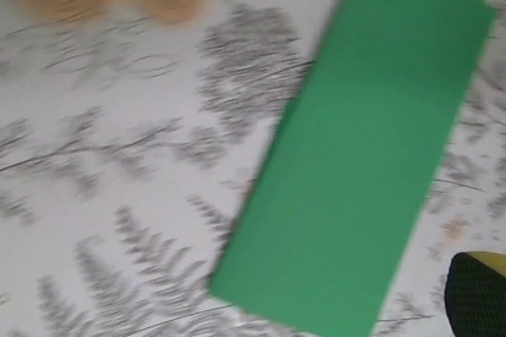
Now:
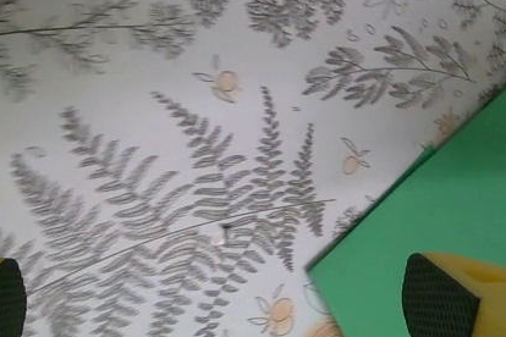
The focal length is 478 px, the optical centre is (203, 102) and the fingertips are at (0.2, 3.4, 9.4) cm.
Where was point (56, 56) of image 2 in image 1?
[117, 167]
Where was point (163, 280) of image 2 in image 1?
out of view
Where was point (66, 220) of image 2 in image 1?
[113, 296]
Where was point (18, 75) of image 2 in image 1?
[89, 181]
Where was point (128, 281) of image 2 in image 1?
out of view
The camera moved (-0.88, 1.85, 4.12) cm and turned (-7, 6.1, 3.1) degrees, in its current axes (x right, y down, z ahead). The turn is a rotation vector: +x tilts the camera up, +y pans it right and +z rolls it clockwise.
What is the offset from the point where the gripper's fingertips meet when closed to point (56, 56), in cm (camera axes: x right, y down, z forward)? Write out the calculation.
In image 1: (117, 167)
Lens distortion: small
Corrected for the turn = (117, 167) rotated by (7, -6.1, -3.1) degrees = (66, 115)
Parallax in y = 115 - 56 = 59 px
Pixels from centre = 115 - 102 = 13 px
Depth = (focal length × move down - pixels from centre × move ahead) / parallax = (478 × 1.85 - 13 × 4.12) / 59 = (884.3 - 53.56) / 59 = 830.74 / 59 = 14.1 cm
Right of the camera = (x - centre x) × depth / focal length = (56 - 203) × 14.1 / 478 = -4.3 cm
Down from the camera = (y - centre y) × depth / focal length = (56 - 102) × 14.1 / 478 = -1.4 cm
Offset = (right, down, depth) - fingertips = (-4.3, -1.4, 14.1) - (0.2, 3.4, 9.4) = (-4.5, -4.8, 4.7) cm
Between the fingers? no
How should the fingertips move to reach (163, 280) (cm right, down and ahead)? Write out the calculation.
In image 1: out of view, so can't triangulate
Depth by eye ≈ 16.7 cm
Right of the camera = (x - centre x) × depth / focal length = (163 - 203) × 16.7 / 478 = -1.4 cm
Down from the camera = (y - centre y) × depth / focal length = (280 - 102) × 16.7 / 478 = 6.2 cm
Offset = (right, down, depth) - fingertips = (-1.4, 6.2, 16.7) - (0.2, 3.4, 9.4) = (-1.6, 2.8, 7.3) cm
Between the fingers? no
